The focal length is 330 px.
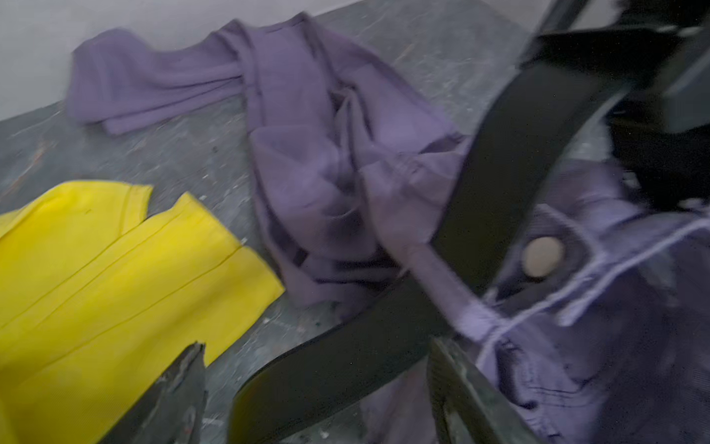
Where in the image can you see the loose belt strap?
(333, 374)

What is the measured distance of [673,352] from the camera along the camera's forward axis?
255 millimetres

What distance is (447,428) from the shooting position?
0.298 ft

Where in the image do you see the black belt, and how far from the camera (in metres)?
(509, 161), 0.128 metres

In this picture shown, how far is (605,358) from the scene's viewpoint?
0.30 m

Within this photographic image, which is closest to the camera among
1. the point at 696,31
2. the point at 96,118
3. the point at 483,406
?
the point at 483,406

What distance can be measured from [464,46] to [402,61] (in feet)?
0.41

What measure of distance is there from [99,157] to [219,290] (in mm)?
217

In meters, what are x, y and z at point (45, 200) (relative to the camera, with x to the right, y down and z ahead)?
(-0.312, -0.019, 0.303)

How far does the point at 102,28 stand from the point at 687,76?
0.53 m

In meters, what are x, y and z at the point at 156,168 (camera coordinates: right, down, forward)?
(-0.230, -0.057, 0.357)

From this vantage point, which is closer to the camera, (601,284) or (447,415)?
(447,415)

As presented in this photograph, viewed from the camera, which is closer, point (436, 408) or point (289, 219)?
point (436, 408)

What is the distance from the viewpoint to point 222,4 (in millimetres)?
444

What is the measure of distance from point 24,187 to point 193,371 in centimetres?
39.7

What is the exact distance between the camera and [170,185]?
351 mm

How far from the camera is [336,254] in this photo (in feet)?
1.00

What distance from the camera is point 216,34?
16.63 inches

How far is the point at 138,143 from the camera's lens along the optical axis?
0.37 metres
